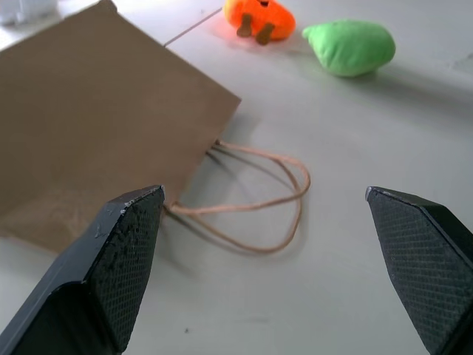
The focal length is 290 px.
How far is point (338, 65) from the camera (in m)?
0.324
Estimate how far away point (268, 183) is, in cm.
23.9
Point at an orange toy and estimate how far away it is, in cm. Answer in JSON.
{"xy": [264, 20], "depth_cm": 35.7}
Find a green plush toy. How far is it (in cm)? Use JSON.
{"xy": [350, 47], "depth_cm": 31.3}
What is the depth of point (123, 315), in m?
0.068
